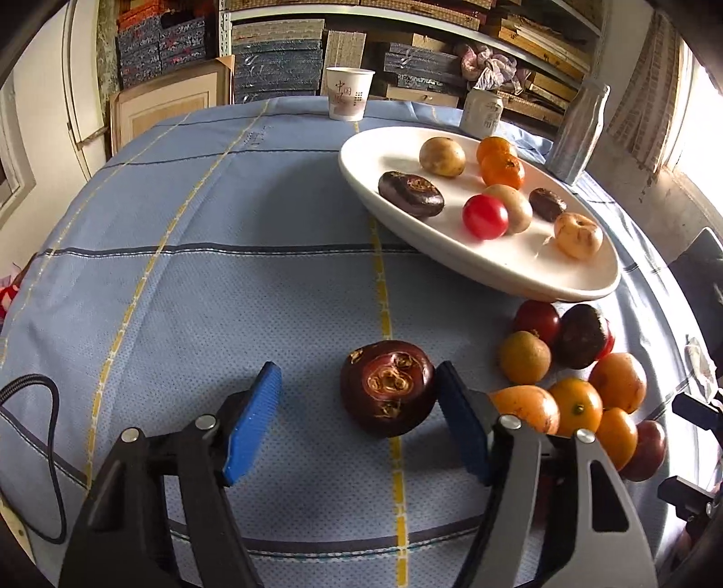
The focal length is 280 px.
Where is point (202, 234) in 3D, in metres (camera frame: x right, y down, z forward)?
(-0.113, -0.046, 0.176)

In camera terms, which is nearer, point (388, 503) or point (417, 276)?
point (388, 503)

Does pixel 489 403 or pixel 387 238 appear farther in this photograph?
pixel 387 238

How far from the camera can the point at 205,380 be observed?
0.116 metres

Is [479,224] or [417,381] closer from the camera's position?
[417,381]

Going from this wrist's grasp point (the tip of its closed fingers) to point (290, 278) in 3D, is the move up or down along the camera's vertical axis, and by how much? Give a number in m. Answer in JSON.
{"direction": "up", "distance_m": 0.046}

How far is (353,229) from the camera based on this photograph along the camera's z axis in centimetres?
19.1

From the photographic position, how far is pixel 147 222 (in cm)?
18.1

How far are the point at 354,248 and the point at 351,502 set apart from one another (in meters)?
0.145

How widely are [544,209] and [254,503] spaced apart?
0.315 meters

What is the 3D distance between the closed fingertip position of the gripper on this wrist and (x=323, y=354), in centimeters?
1.8

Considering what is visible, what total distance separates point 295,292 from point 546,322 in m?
0.143

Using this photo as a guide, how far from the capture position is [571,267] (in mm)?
176

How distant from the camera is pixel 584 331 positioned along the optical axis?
0.383ft

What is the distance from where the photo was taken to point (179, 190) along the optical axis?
211 mm

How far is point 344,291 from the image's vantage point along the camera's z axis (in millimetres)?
157

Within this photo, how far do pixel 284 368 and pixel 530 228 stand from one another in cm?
22.5

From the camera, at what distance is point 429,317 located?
5.96 inches

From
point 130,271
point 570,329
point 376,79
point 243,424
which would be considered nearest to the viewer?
point 243,424

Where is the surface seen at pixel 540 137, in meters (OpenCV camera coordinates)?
(0.439, -0.384, 0.476)

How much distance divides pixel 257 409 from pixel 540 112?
157.5 centimetres

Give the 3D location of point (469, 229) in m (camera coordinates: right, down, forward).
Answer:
(0.077, -0.047, 0.176)

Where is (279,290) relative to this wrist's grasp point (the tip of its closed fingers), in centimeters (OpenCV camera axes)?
(-4.3, -3.9, 2.2)

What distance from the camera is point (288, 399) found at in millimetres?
116

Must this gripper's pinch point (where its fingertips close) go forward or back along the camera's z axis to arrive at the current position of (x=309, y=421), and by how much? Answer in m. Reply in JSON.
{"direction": "back", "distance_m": 0.019}

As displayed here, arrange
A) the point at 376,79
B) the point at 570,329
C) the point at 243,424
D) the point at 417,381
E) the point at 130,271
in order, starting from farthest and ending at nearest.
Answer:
the point at 376,79
the point at 130,271
the point at 570,329
the point at 417,381
the point at 243,424

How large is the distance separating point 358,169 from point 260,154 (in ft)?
0.448
